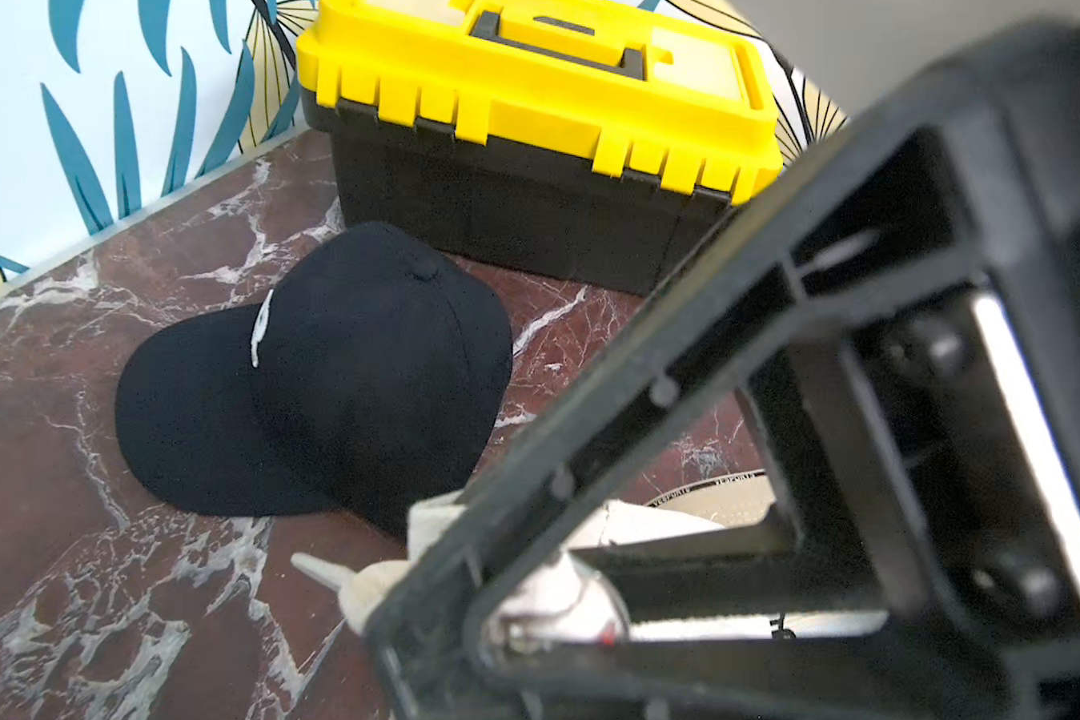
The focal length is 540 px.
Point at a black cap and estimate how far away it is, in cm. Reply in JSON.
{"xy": [323, 376], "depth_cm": 29.3}
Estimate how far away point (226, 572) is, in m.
0.308
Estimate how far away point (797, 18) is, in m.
0.084
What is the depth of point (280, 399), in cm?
31.6
